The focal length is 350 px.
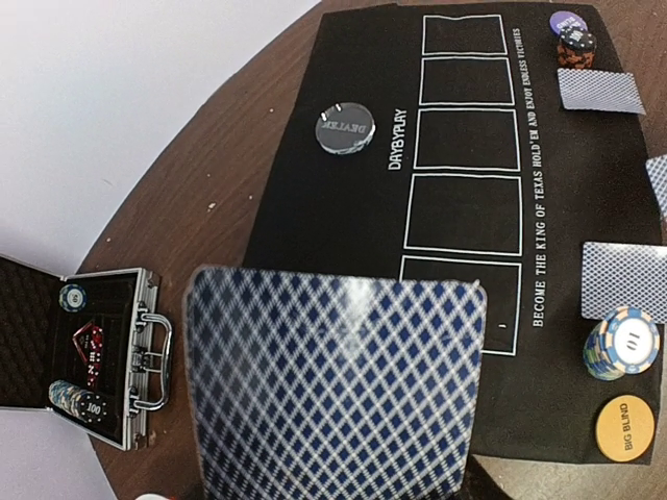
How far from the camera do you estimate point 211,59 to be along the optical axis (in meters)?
0.428

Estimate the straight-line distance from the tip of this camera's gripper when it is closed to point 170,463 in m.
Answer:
0.321

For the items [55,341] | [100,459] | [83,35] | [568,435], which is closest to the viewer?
[568,435]

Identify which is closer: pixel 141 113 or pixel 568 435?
pixel 568 435

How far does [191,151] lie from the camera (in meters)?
0.430

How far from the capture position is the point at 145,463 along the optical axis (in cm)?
30.8

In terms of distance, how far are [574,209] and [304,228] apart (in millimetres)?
236

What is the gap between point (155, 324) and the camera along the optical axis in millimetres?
355

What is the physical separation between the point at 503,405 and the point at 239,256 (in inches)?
10.79

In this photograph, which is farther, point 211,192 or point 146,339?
point 211,192

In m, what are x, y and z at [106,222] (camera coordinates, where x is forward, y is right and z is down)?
(0.465, -0.374, -0.059)

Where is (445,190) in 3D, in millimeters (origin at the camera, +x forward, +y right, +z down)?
(286, 87, -59)

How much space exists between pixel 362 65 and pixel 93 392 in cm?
51.5

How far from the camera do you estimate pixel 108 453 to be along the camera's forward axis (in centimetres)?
33.1

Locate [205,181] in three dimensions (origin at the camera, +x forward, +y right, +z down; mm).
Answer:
(398, -168, -95)

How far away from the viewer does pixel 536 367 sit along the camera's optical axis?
8.59 inches

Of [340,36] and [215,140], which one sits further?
[215,140]

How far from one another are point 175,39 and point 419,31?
0.321m

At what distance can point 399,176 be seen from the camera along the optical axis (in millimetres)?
306

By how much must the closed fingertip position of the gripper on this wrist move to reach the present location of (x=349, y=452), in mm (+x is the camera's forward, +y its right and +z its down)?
(-35, 0, -17)

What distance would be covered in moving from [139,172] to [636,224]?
0.610 m

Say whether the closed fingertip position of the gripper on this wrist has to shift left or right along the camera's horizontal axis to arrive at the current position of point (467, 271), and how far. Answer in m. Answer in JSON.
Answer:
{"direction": "right", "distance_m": 0.095}

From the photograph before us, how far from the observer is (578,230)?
235 millimetres

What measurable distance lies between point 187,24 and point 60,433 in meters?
0.604

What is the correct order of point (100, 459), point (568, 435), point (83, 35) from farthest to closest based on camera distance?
point (100, 459), point (83, 35), point (568, 435)

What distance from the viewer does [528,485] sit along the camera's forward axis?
194 millimetres

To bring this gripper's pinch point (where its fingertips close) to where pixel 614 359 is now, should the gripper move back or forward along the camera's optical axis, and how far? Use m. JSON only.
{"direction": "forward", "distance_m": 0.066}
